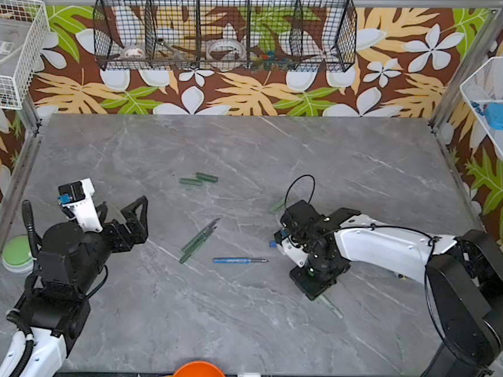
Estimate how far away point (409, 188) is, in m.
1.089
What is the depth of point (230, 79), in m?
1.156
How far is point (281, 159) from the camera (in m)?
1.144
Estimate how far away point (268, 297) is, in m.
0.908
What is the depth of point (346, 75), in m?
1.147
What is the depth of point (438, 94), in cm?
120.2
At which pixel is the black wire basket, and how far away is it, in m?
(151, 26), 0.987 m
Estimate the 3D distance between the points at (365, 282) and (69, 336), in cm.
63.3
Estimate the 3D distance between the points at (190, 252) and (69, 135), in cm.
51.2
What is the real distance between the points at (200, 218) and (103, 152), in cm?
34.4
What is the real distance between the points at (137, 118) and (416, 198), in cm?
79.2
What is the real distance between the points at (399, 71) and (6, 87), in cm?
95.8
